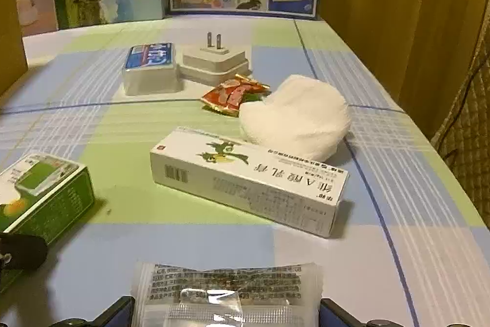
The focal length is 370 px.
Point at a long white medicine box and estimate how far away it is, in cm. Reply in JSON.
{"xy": [252, 182], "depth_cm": 21.7}
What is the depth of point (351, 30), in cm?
70.8
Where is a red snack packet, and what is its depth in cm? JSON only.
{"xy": [235, 94], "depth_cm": 33.1}
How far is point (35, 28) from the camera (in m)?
0.567
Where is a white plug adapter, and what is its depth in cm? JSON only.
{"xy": [215, 62], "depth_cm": 35.7}
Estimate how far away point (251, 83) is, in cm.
36.0
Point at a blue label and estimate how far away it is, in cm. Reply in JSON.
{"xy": [152, 60], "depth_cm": 35.3}
